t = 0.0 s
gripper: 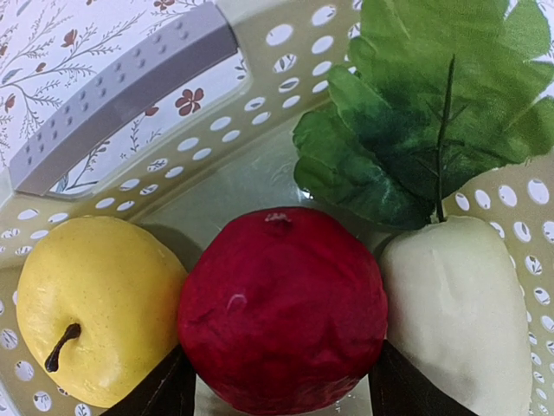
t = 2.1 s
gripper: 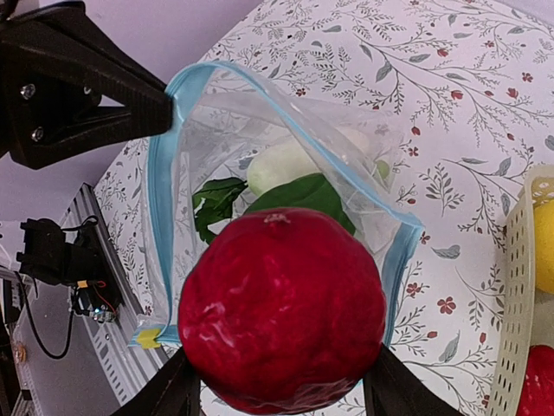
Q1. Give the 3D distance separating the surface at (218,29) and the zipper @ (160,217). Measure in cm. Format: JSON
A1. {"result_cm": 57.0}

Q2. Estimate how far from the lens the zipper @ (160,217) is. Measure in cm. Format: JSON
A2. {"result_cm": 12.7}

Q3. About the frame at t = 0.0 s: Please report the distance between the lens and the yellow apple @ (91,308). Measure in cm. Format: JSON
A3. {"result_cm": 7.4}

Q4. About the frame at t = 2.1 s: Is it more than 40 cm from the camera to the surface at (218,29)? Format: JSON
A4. {"result": true}

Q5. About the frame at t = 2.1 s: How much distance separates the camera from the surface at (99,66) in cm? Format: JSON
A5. {"result_cm": 8.5}

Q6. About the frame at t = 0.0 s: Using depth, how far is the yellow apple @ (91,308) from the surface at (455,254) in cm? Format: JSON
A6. {"result_cm": 11.5}

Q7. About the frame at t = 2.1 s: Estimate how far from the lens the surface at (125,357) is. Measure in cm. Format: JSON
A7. {"result_cm": 35.4}

